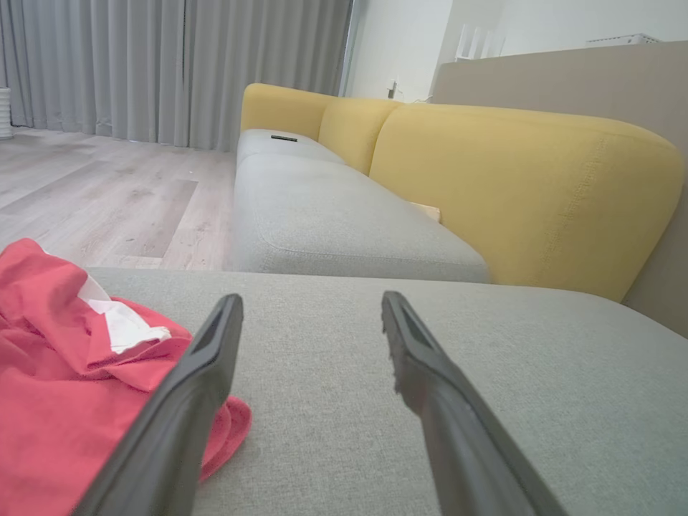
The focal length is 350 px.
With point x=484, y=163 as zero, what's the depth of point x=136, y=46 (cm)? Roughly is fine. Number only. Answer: 201
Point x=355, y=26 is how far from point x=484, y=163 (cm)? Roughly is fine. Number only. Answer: 296
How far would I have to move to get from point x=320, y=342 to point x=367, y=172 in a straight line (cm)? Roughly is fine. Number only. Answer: 156
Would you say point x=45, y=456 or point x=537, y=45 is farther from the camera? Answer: point x=537, y=45
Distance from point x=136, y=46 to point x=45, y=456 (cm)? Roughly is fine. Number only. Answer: 386
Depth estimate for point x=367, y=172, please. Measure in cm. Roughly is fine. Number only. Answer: 181
